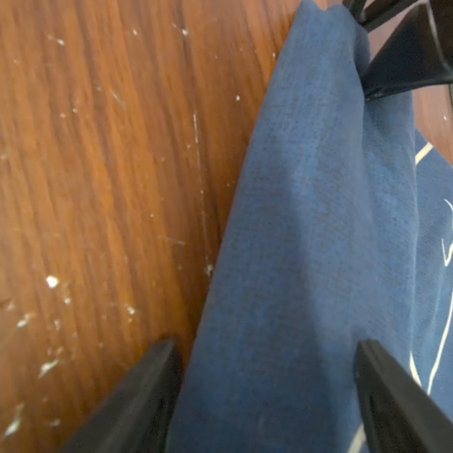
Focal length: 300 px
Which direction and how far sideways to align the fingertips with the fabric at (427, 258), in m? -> right 0.109
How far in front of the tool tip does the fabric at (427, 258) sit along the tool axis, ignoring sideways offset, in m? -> 0.083
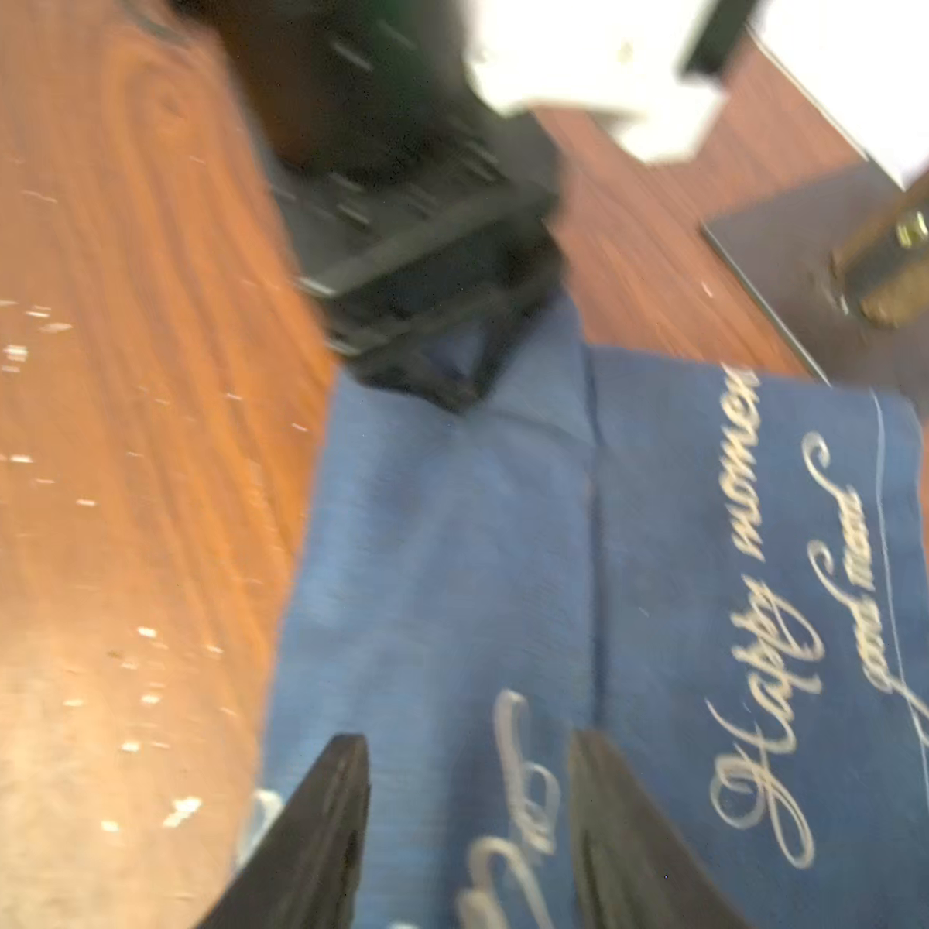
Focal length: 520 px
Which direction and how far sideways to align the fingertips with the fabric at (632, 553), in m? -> right 0.078
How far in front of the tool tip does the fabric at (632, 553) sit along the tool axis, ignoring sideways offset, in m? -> 0.107
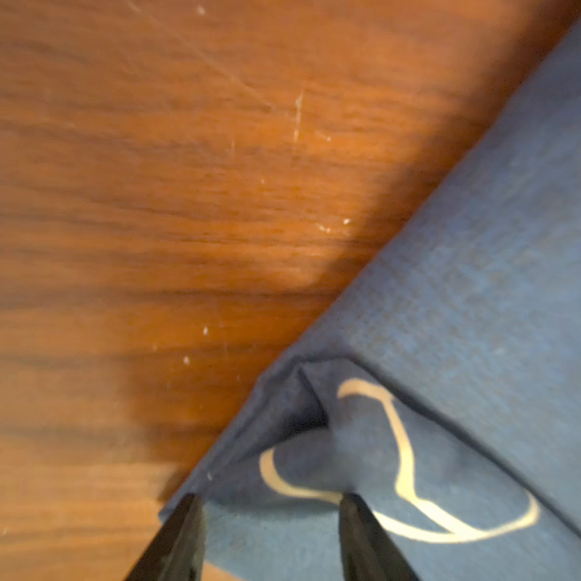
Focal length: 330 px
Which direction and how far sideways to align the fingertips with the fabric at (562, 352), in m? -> right 0.078
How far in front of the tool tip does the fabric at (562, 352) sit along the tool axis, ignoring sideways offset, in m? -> 0.008
